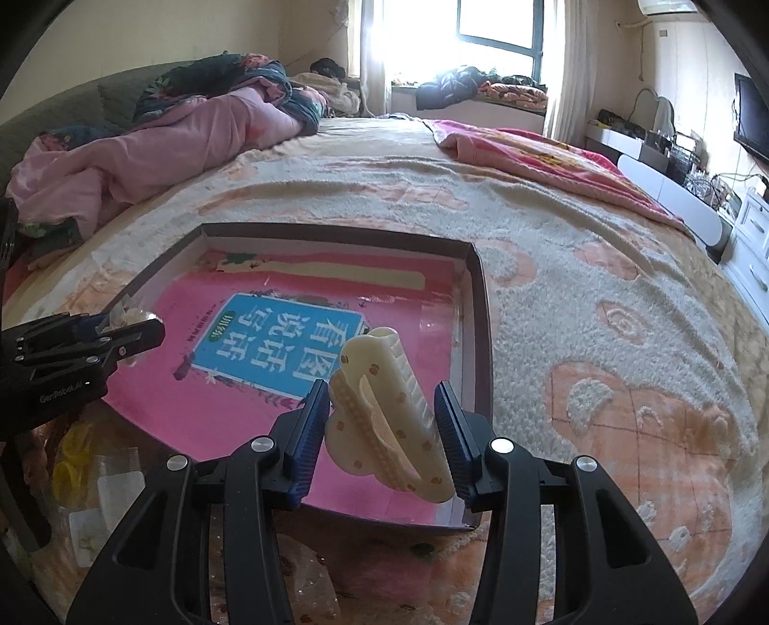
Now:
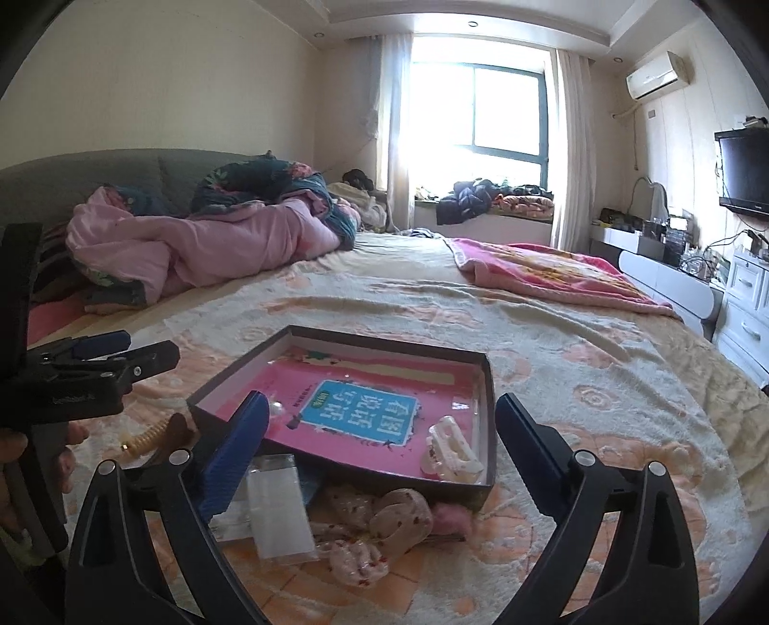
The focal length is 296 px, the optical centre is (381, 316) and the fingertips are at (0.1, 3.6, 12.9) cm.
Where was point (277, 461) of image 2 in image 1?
[120, 460]
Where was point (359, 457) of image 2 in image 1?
[259, 431]
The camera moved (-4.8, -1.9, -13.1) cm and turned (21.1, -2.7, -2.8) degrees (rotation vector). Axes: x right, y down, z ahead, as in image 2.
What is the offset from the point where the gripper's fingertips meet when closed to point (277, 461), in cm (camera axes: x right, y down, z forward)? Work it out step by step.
Same point in image 1: (120, 460)
Lens distortion: too large to triangulate
Estimated depth ≈ 19.4 cm
Right of the camera ≈ -7.9 cm
Down from the camera ≈ 11.0 cm
Offset = (right, down, depth) − fingertips = (-7.9, 11.0, 19.4) − (0.1, 3.6, 12.9) = (-8.0, 7.4, 6.5) cm
Between the fingers? no
